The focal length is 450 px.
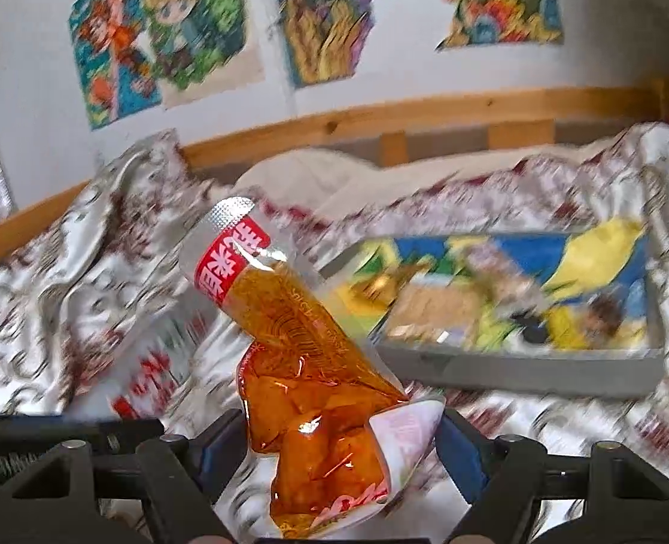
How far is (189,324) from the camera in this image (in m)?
0.499

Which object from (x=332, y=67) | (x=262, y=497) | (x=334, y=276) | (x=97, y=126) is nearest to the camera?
(x=262, y=497)

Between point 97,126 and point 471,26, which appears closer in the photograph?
point 471,26

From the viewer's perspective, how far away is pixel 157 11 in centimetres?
81.6

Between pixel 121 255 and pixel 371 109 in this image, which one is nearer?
pixel 121 255

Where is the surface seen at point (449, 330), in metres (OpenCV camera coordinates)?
(0.093, 0.047, 0.353)

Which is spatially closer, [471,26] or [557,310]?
[557,310]

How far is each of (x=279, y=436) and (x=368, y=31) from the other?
799 mm

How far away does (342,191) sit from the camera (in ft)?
2.464

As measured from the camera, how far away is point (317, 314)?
132 mm

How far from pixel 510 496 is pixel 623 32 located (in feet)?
2.840

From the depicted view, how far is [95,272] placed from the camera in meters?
0.566

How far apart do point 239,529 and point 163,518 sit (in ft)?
0.742

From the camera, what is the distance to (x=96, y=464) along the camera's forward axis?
0.251 ft

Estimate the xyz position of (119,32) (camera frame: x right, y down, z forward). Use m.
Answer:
(-0.503, -0.576, 0.857)

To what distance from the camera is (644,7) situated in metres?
0.558

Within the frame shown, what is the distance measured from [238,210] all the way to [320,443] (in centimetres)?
7.2

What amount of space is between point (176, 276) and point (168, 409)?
251 mm

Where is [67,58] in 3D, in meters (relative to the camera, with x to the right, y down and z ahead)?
(-0.691, -0.572, 0.918)

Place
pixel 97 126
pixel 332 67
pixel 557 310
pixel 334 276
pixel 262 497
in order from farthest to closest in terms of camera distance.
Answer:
pixel 97 126 > pixel 332 67 > pixel 334 276 > pixel 557 310 > pixel 262 497

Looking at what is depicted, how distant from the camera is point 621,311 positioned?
31.5 centimetres

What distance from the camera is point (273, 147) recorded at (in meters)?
0.823

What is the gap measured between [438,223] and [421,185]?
3.52 inches
